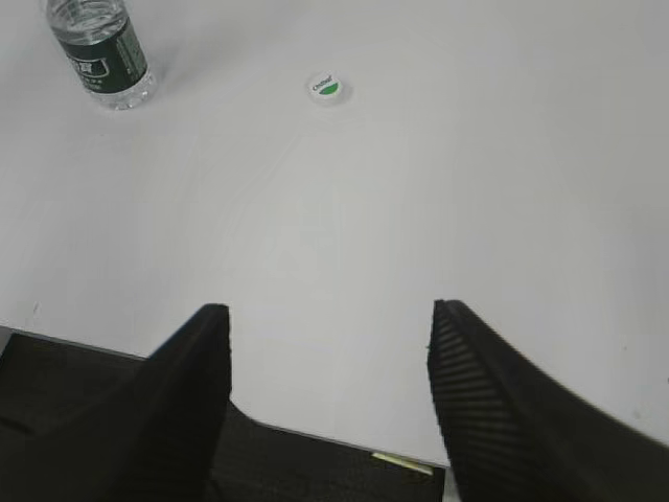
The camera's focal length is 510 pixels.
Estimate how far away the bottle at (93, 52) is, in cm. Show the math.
Real span ≈ 5.5 cm
Opposite edges: (70, 62), (136, 34)
Span in pixels = √((136 − 70)² + (62 − 34)²) = 72 px
Depth = focal length × real span ÷ span in pixels = 510 × 5.5 ÷ 72 = 39.0 cm
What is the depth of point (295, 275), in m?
0.377
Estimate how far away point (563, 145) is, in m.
0.429
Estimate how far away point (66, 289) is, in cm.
37.3
